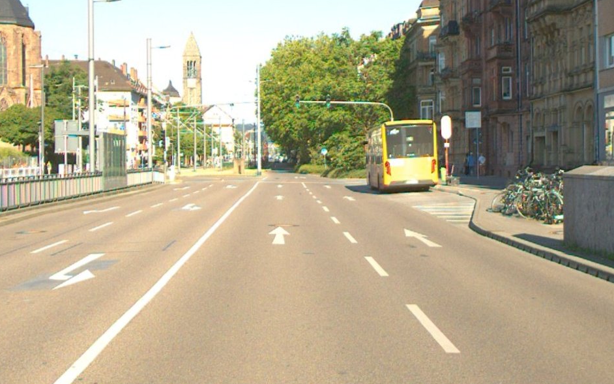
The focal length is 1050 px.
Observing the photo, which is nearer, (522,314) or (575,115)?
(522,314)

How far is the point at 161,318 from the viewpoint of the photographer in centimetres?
1072

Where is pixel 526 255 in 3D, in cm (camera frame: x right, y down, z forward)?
(381, 105, 1825)

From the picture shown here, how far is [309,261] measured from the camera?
1690cm

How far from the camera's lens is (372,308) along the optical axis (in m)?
11.5

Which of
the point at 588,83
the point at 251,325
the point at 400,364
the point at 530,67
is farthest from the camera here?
the point at 530,67

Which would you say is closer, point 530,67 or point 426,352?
point 426,352

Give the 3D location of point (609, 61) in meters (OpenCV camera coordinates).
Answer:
(15.17, -6.22, 52.40)

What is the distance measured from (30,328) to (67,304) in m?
1.70

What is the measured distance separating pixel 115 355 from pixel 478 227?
16980 millimetres

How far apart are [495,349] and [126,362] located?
10.2 feet

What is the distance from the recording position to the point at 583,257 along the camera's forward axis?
650 inches

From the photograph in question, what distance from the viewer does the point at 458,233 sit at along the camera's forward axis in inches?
930

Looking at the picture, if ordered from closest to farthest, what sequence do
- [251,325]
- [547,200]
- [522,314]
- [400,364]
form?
[400,364], [251,325], [522,314], [547,200]

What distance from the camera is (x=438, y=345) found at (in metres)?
9.37

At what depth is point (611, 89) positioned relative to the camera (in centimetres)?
5108

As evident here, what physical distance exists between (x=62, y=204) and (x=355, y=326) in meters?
29.9

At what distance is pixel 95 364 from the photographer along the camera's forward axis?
8289mm

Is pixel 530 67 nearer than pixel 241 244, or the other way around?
pixel 241 244

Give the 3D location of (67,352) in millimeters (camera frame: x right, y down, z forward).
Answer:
(-2002, 1274, 8859)

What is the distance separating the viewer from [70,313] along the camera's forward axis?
36.6 feet

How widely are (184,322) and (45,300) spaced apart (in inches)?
111

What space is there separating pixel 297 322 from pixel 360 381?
2.76 meters
